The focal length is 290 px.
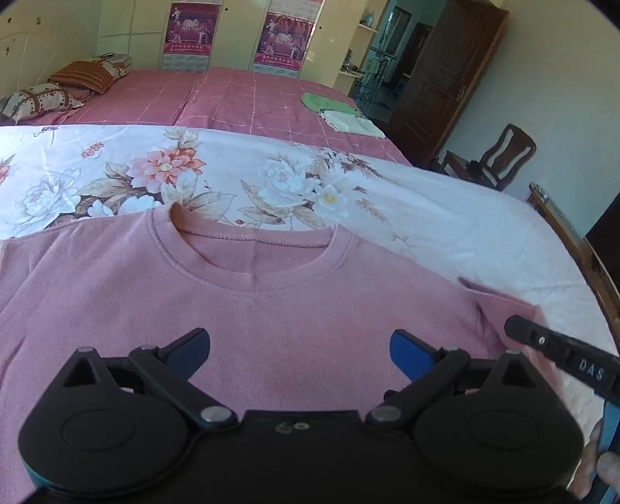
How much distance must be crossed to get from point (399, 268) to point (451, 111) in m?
2.860

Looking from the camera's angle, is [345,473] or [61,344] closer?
[345,473]

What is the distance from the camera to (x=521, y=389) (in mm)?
57

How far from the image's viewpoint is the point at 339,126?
45.97 inches

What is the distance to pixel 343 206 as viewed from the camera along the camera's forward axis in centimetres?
35.6

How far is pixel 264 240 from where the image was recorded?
0.887 feet

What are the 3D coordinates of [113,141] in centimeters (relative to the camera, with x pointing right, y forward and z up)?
(-26.3, 31.2, 16.9)

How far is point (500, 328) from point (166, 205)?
38.4 centimetres

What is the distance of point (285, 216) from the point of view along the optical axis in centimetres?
31.1

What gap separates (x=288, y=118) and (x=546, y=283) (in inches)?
42.85

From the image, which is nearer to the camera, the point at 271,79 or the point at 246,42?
the point at 271,79

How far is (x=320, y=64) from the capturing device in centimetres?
201.9

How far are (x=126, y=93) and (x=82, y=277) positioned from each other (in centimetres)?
145.0

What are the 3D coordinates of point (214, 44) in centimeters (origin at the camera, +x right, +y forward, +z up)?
(-68.6, 168.5, 169.6)

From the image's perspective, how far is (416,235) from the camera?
14.17 inches

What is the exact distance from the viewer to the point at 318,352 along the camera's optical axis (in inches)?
8.49

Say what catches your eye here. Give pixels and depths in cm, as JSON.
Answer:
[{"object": "floral bedsheet", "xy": [232, 170], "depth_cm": 33.5}, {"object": "pink checked bedspread", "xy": [248, 97], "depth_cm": 117.7}, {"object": "white folded cloth", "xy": [352, 124], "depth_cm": 122.8}, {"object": "wooden door", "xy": [445, 77], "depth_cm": 228.2}, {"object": "wooden chair", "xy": [500, 158], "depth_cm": 193.6}, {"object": "small pink sweatshirt", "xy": [271, 310], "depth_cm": 22.8}]

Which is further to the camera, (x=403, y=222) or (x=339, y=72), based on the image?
(x=339, y=72)
